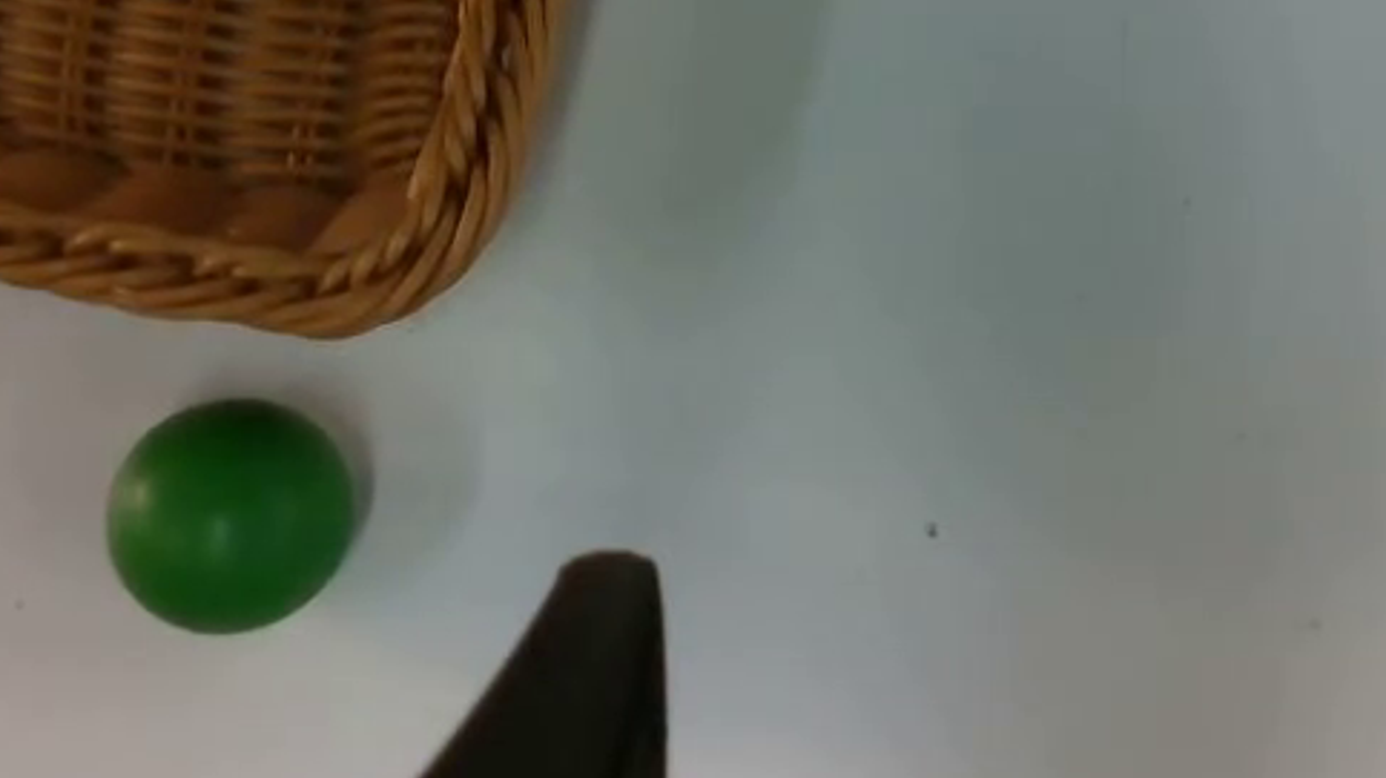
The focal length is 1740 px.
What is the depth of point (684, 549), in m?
0.346
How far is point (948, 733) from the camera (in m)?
0.335
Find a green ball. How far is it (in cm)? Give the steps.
Position in the image: (231, 518)
Edges: (107, 516), (360, 516)
Size in the image = 360 - 107 = 253 px
Physical size ≈ 4.5 cm
Depth = focal length * physical size / size in the image = 1740 * 4.5 / 253 = 30.9 cm
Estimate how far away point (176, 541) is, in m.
0.319
